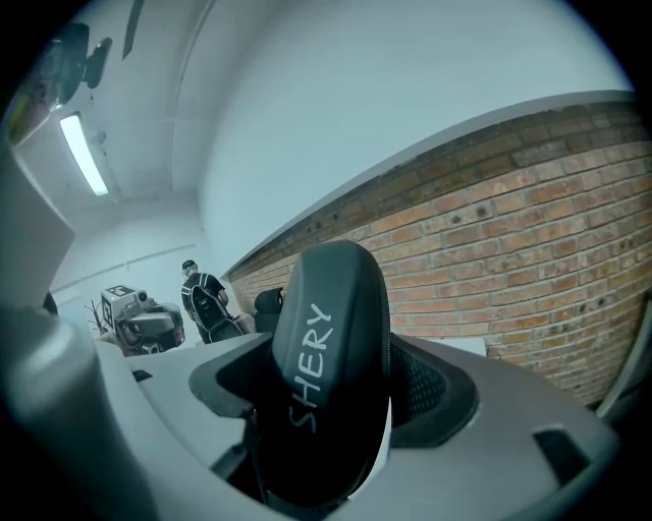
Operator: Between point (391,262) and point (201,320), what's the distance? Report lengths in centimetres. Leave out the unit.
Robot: 178
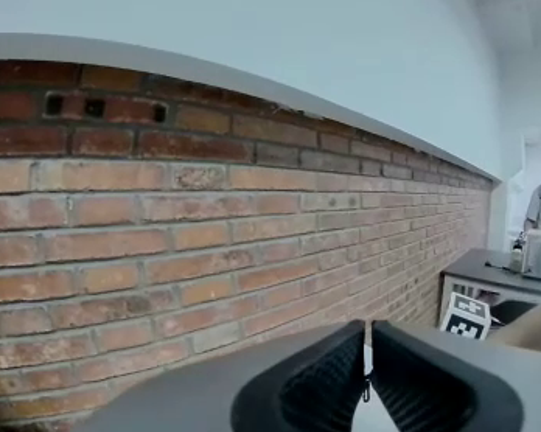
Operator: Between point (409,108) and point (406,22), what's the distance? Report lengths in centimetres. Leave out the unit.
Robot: 33
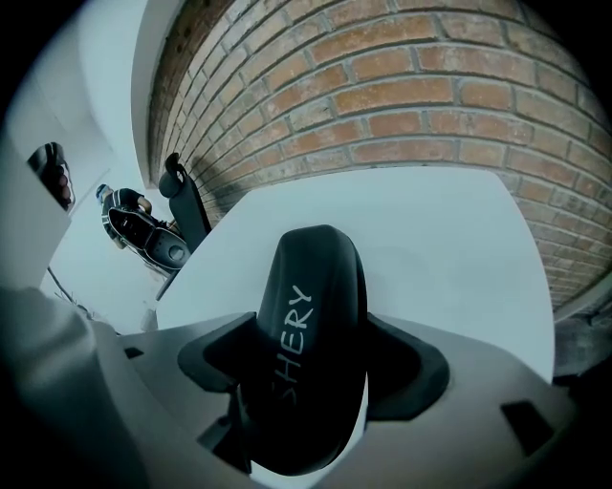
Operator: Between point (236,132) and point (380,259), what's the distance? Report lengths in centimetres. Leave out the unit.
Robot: 55
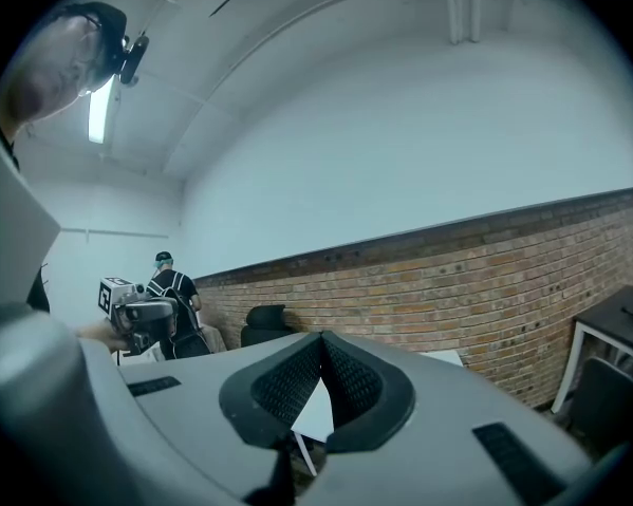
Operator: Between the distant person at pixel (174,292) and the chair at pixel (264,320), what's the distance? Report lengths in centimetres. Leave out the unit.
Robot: 93
